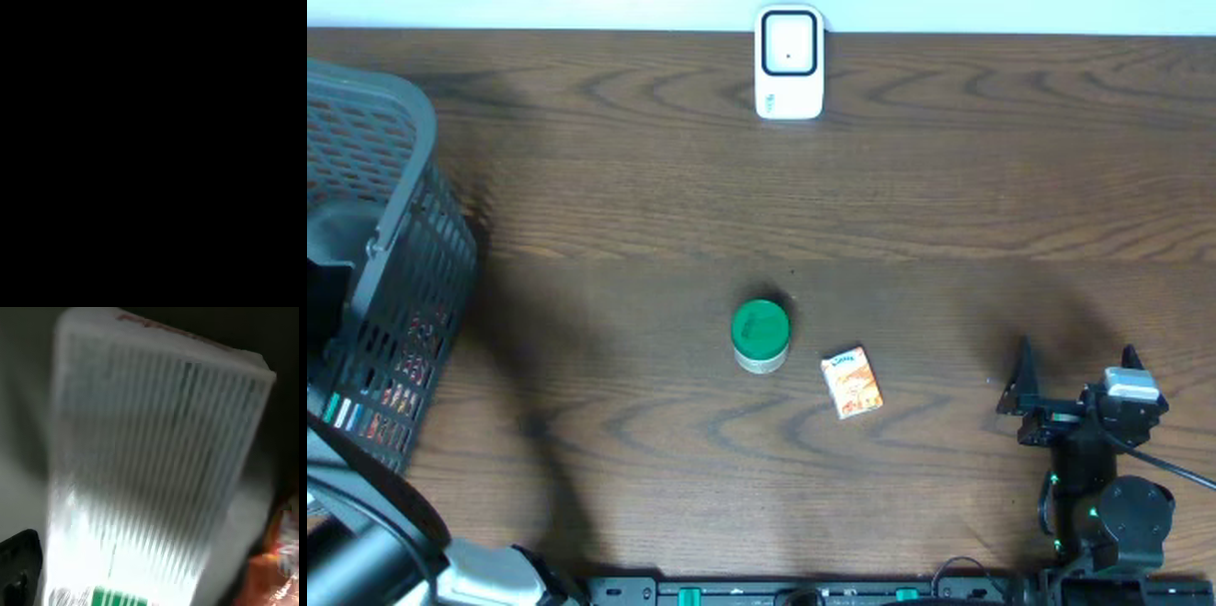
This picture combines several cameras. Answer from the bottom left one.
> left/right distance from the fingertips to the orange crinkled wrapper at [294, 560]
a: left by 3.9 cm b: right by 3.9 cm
b: right by 3.9 cm
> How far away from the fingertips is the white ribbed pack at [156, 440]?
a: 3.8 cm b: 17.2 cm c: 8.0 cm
a: 3.8 cm
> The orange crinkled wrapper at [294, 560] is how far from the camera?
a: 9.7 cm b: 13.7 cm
a: 9.7 cm
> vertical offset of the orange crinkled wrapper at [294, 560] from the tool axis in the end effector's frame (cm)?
down by 0.6 cm
